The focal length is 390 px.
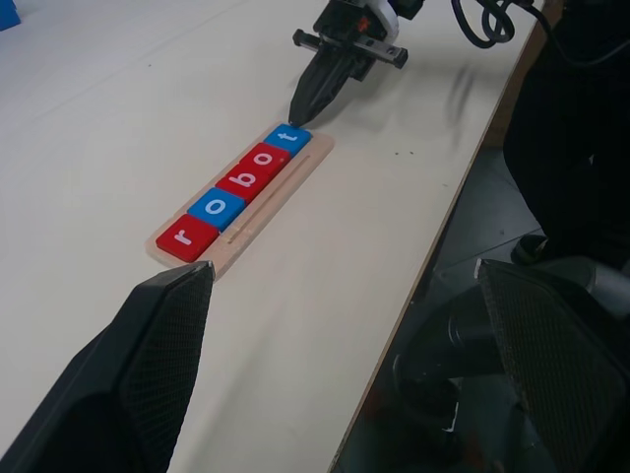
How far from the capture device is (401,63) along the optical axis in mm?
320

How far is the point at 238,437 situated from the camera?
19.8cm

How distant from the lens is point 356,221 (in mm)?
294

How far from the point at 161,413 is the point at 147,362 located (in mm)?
12

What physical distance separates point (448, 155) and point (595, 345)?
0.298 metres

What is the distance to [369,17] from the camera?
0.328 metres

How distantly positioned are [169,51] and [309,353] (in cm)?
43.8

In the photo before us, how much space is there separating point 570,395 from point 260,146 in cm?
30.6

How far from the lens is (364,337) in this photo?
0.233 m

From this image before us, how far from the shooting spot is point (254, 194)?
30.2cm

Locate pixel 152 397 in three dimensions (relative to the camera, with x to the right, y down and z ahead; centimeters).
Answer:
(-2.7, 2.8, 6.5)

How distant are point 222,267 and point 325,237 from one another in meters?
0.075

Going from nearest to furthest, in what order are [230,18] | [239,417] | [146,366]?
[146,366] < [239,417] < [230,18]

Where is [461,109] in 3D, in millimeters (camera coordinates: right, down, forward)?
(141, -118, 382)

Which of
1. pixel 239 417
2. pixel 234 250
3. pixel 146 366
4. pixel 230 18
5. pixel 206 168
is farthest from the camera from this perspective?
pixel 230 18

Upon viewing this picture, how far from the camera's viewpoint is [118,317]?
0.227 feet

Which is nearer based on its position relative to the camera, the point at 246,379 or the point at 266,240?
the point at 246,379

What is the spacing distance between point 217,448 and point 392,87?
14.23 inches

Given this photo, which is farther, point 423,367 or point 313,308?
point 423,367

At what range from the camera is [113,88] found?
441mm

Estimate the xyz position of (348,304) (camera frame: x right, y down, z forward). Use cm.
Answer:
(2.1, 4.6, 24.8)

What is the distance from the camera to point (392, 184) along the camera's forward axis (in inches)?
12.57

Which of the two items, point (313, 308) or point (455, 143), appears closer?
point (313, 308)
